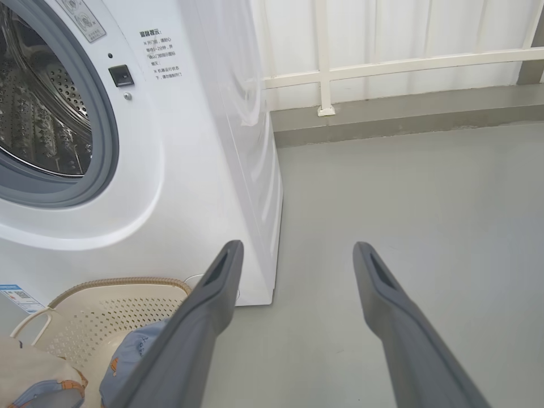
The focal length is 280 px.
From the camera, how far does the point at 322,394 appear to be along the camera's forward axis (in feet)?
1.38

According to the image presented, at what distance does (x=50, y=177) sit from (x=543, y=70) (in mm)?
1693

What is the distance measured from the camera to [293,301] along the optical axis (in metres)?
0.56

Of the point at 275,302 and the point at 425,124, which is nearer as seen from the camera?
the point at 275,302

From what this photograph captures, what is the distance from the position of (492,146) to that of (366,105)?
470mm

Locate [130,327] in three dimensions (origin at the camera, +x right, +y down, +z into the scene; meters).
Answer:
(-0.287, 0.252, 0.575)

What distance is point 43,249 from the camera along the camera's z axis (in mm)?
488

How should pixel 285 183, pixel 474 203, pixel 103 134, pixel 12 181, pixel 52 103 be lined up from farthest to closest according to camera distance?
1. pixel 285 183
2. pixel 474 203
3. pixel 52 103
4. pixel 12 181
5. pixel 103 134

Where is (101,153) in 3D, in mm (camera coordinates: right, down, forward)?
(-228, -67, 379)

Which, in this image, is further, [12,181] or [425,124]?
[425,124]

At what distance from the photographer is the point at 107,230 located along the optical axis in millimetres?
468

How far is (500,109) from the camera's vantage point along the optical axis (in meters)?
0.90

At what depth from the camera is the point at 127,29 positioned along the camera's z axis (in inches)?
10.71

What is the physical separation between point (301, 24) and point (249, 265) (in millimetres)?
848

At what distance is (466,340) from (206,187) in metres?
0.48

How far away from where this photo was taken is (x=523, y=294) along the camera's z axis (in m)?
0.46

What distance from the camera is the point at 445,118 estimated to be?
3.084 feet

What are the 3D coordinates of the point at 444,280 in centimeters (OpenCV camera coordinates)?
(34.0, 15.1, 52.0)

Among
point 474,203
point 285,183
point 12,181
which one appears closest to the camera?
point 12,181

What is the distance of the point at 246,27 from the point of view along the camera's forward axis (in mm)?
487

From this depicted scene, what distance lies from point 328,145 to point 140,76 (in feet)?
2.71

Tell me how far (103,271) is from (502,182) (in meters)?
0.96

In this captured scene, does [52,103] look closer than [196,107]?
No
